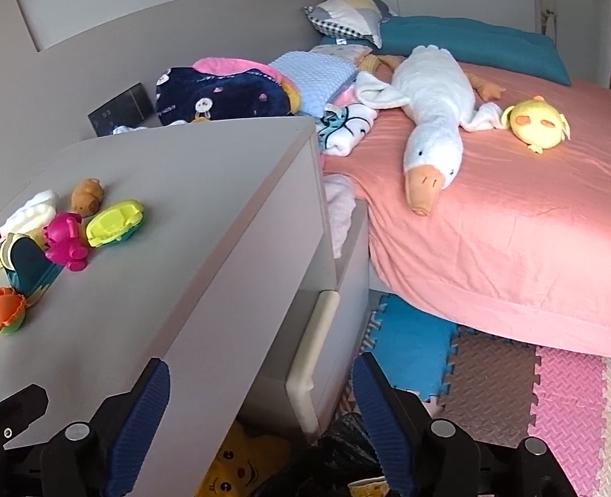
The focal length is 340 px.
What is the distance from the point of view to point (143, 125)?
0.71m

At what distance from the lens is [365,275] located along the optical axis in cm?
91.1

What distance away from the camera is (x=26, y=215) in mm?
299

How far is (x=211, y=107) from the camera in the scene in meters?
0.61

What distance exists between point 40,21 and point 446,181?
89.7 centimetres

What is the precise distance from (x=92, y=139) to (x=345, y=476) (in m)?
0.91

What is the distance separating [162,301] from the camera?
0.707ft

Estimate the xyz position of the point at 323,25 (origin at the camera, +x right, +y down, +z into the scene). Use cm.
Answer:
(13.2, -116.3, 152.2)

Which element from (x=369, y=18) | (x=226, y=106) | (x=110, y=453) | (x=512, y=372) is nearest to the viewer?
(x=110, y=453)

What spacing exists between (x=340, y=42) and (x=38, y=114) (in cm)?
159.5

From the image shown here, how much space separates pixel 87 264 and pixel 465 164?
81.0 cm

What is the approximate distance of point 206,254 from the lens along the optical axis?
0.24 meters

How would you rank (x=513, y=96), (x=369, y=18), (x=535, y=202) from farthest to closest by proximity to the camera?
(x=369, y=18) → (x=513, y=96) → (x=535, y=202)

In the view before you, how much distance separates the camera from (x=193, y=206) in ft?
0.96

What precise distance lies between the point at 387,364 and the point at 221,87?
0.83 meters

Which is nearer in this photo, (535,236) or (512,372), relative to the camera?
(535,236)

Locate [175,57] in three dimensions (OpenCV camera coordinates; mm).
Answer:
(-327, -519, 767)

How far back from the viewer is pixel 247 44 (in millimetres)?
1066

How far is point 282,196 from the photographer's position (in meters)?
0.34

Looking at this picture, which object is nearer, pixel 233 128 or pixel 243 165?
pixel 243 165

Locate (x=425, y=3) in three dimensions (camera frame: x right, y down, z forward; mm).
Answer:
(1017, -1944, 2084)

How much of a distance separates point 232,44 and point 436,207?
2.717 feet

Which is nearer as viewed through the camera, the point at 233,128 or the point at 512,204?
the point at 233,128
